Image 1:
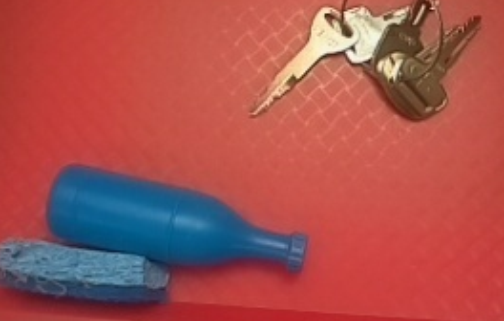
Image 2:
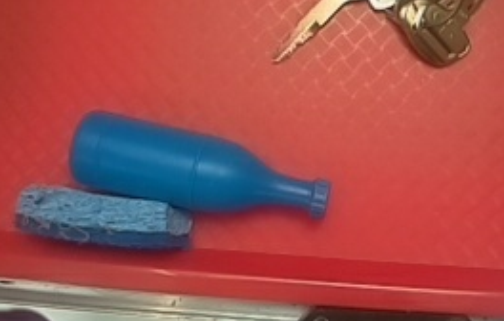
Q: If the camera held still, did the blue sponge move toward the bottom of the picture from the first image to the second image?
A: no
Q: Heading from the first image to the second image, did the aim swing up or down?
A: down
